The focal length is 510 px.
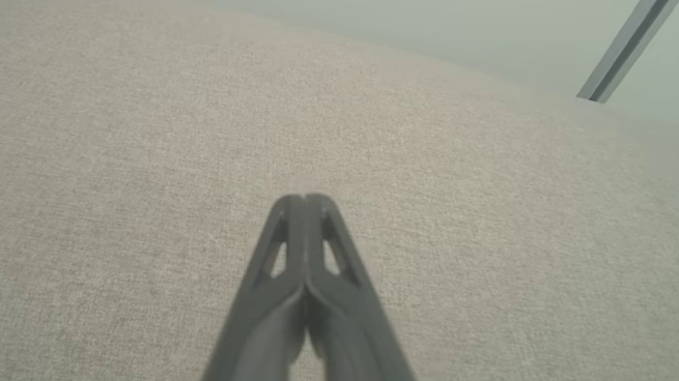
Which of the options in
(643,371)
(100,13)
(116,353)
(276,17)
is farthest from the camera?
(276,17)

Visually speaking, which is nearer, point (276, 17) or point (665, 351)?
point (665, 351)

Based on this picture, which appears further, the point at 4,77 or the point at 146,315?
the point at 4,77

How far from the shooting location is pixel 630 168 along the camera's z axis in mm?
443

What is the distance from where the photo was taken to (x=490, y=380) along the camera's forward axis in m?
0.243

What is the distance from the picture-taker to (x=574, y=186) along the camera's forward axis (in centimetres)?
38.8

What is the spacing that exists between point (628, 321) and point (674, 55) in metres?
0.796

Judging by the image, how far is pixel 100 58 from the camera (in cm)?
34.0

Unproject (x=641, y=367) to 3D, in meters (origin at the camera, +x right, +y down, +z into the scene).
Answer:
(0.160, 0.094, 0.276)

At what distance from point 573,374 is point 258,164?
0.662 feet

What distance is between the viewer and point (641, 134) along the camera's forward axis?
1.733 ft

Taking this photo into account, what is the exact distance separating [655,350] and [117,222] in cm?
29.5

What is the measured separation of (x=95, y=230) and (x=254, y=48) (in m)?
0.236

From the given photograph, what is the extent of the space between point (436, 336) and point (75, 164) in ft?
0.672

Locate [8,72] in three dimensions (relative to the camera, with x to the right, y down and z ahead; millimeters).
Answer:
(-204, -73, 299)

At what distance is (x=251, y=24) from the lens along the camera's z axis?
0.460 m

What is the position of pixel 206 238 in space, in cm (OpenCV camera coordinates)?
(-6.6, 2.4, 25.2)

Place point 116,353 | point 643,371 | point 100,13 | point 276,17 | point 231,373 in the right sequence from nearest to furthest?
1. point 231,373
2. point 116,353
3. point 643,371
4. point 100,13
5. point 276,17

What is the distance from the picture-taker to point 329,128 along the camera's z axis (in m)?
0.350

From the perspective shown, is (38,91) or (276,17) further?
(276,17)

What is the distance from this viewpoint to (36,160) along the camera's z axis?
0.254 meters

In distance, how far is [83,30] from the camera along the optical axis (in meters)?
0.362

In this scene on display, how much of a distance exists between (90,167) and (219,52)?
170 mm
